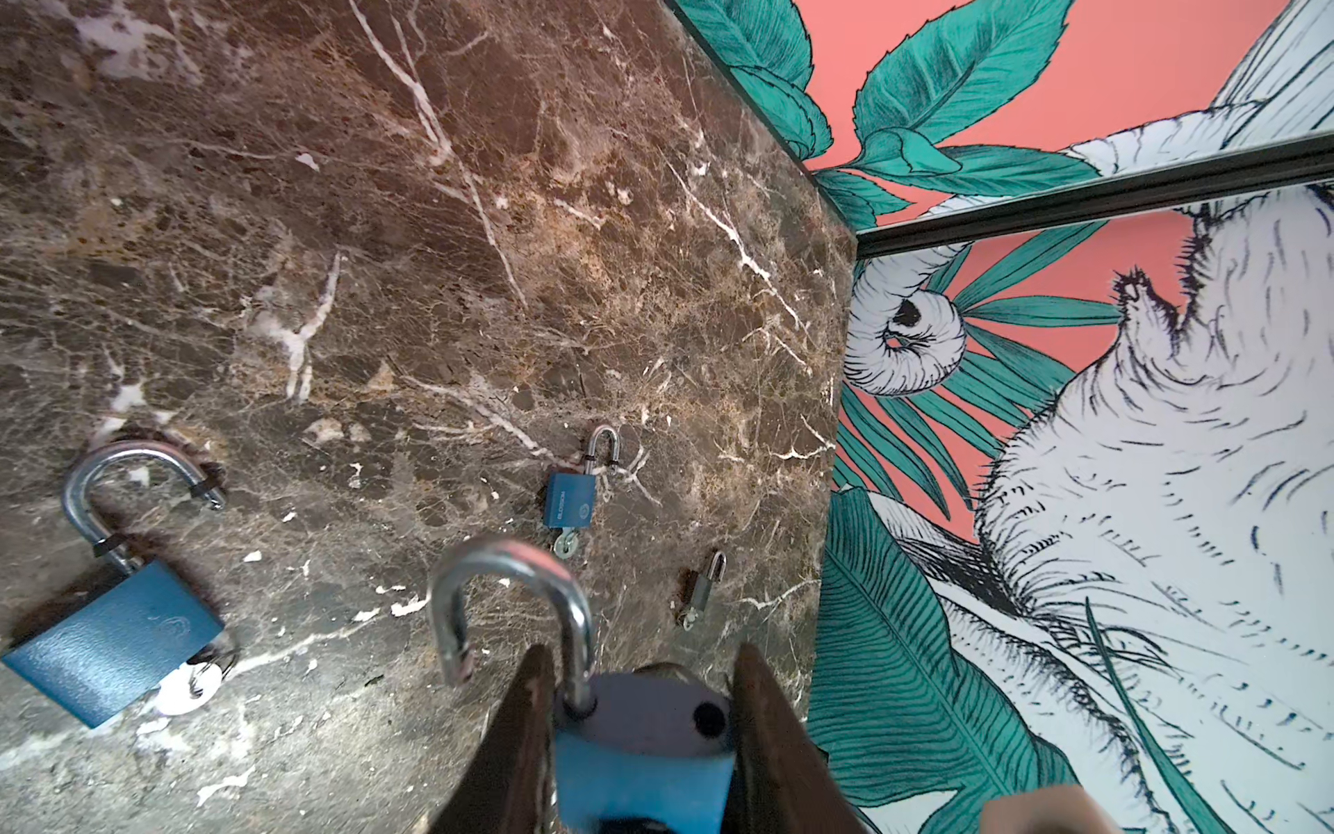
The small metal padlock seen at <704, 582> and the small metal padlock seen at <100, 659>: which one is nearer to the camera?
small metal padlock seen at <100, 659>
